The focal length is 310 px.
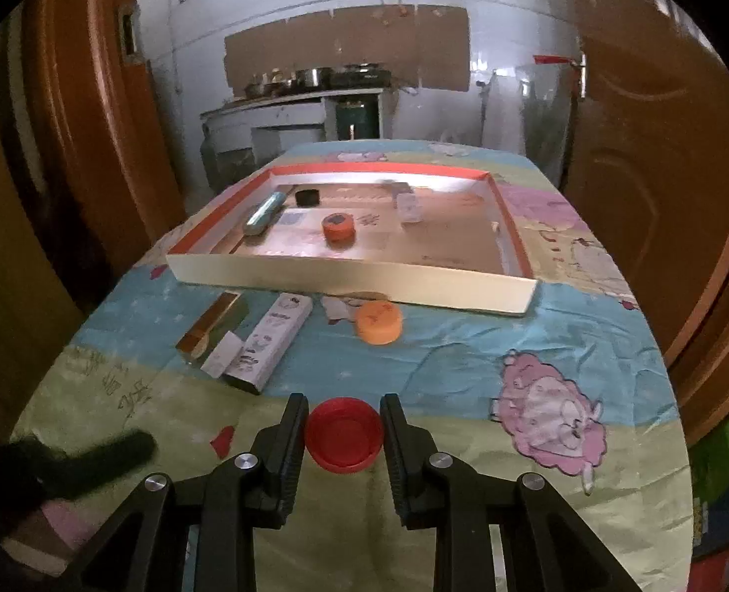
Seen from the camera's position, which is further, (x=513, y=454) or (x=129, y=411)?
(x=129, y=411)

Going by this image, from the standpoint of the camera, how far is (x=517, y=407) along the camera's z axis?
14.7 centimetres

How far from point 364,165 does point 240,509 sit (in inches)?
15.38

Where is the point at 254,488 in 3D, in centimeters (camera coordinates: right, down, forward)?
(-2.9, 5.2, 6.7)

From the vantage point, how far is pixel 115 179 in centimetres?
25.0

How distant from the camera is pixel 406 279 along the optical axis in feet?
0.66

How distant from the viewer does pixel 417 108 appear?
177.7 cm

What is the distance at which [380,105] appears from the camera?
4.757 feet

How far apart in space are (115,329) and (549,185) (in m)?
0.62

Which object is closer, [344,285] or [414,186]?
[344,285]

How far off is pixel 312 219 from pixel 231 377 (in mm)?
200

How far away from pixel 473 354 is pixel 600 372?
9.7 centimetres

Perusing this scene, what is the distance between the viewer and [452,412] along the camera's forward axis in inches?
5.86

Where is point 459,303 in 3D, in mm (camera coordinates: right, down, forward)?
(65, 4, 204)

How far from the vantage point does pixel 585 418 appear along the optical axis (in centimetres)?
13.5

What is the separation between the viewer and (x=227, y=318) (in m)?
0.20

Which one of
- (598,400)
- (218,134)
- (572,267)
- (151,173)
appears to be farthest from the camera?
(218,134)

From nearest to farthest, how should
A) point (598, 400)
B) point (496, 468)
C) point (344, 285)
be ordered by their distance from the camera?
point (496, 468), point (598, 400), point (344, 285)

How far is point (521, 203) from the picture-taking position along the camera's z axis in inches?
14.00

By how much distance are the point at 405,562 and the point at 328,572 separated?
0.109 feet

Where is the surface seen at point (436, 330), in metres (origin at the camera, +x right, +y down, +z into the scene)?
(0.047, 0.022, 0.193)

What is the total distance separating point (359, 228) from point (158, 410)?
9.22 inches

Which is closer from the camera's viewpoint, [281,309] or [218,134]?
[281,309]
